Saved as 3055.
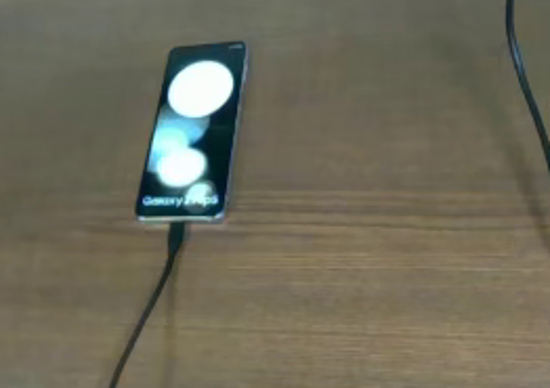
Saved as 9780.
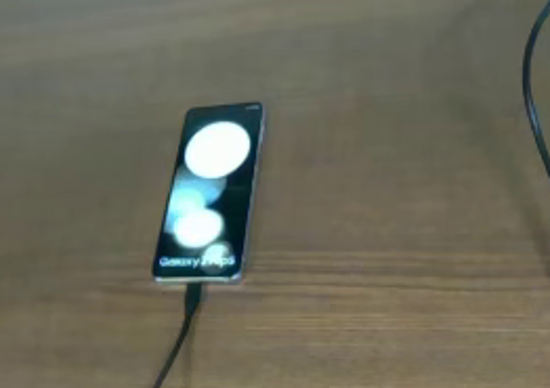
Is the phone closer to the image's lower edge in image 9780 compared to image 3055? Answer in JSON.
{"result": "yes"}
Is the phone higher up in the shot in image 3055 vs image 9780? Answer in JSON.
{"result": "yes"}
